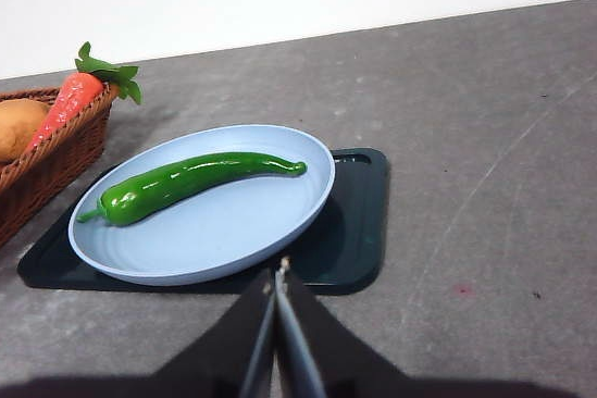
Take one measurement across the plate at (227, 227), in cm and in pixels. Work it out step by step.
Real size ~ 18.9 cm
Edges: (73, 249), (333, 162)
Size in pixels = sqrt((333 - 73)**2 + (249 - 162)**2) = 274 px
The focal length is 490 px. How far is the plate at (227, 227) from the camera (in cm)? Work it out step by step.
Distance from the camera = focal length * real size / size in pixels = 490 * 18.9 / 274 = 33.8 cm
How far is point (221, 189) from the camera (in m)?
0.41
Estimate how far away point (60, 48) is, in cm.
83.0
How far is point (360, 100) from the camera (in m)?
0.51
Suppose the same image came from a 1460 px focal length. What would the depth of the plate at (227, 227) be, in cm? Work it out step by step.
Distance from the camera = focal length * real size / size in pixels = 1460 * 18.9 / 274 = 100.7 cm
